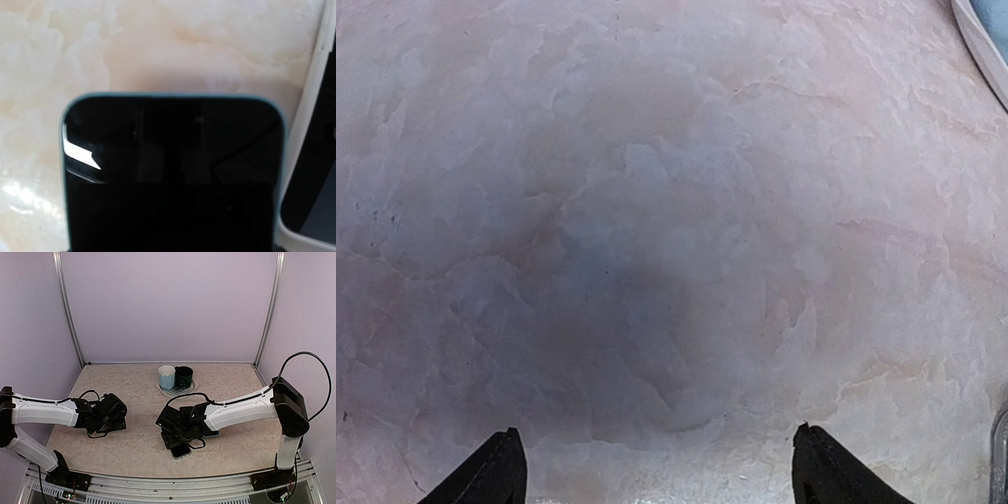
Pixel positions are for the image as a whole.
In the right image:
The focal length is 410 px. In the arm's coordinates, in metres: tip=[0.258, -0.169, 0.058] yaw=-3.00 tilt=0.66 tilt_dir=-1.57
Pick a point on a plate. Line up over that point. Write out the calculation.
Plate: at (979, 36)
Spot straight below the gripper: (641, 413)
Error right in the image ≈ 0.221 m
Error up in the image ≈ 0.198 m
Image right, in the arm's axes = (cos(yaw), sin(yaw)) = (cos(-3.00), sin(-3.00)) = (-0.990, -0.141)
Image up, in the arm's axes = (-sin(yaw), cos(yaw)) = (0.141, -0.990)
Move = error right × image right + error up × image up = 0.221 × (-0.990, -0.141) + 0.198 × (0.141, -0.990) = (-0.191, -0.227) m
Goal = tip + move = (0.258, -0.169) + (-0.191, -0.227) = (0.067, -0.396) m
Length of the move = √((-0.191)² + (-0.227)²) = 0.297 m
Lined up before moving (within 0.02 m)? 0.297 ≥ 0.02, so no
